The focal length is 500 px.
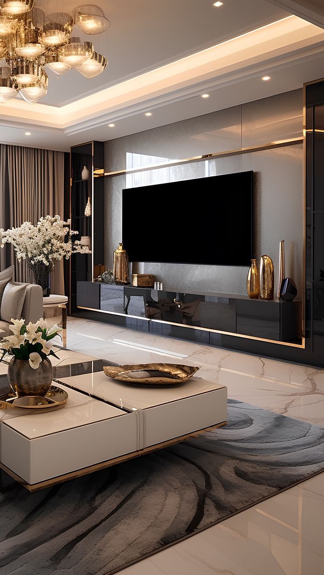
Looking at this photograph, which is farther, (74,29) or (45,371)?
(74,29)

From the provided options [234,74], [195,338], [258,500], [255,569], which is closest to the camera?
[255,569]

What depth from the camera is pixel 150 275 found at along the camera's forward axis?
6266 millimetres

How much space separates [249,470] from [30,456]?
1.04m

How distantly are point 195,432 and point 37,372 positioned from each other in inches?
30.6

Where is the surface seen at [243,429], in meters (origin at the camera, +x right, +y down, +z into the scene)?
(0.46, 0.80, 2.80)

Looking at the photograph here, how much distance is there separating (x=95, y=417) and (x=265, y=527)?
767 millimetres

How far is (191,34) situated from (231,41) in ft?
1.71

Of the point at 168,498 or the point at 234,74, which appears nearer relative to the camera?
the point at 168,498

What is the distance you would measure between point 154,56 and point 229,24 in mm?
905

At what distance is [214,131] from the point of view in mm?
5426

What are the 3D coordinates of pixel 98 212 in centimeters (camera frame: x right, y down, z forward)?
(-90, -106, 709)

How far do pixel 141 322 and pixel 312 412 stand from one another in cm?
321

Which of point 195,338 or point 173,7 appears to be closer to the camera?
point 173,7

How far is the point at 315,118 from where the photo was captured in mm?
4207

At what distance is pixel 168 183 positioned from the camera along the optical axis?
237 inches

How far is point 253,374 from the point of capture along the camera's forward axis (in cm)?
407

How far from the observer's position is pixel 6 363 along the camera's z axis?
295 cm

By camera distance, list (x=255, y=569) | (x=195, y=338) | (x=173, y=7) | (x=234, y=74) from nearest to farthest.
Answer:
(x=255, y=569), (x=173, y=7), (x=234, y=74), (x=195, y=338)

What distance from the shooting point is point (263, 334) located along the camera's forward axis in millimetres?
4613

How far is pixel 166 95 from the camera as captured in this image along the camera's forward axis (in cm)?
492

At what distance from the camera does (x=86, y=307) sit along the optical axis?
6949 millimetres

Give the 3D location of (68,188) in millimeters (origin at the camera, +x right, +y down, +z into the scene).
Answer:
(-1445, -1533, 7711)
